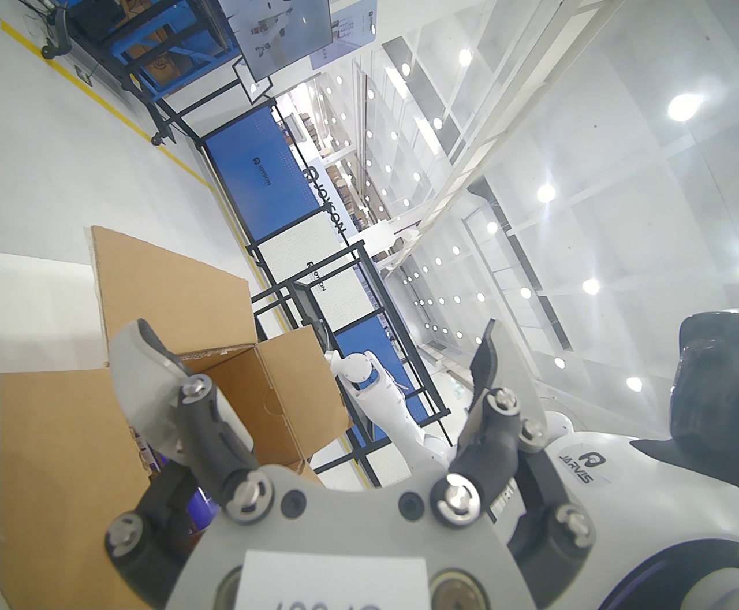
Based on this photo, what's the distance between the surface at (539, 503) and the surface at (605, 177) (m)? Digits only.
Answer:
5.89
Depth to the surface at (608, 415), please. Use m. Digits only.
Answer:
5.08
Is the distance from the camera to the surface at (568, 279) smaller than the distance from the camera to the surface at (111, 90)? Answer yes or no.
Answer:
no
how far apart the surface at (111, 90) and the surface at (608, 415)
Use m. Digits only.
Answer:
8.37
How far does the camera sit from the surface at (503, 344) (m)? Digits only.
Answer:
0.10
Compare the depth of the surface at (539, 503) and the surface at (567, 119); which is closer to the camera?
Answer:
surface at (539, 503)
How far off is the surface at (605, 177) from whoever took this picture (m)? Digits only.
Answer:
4.00
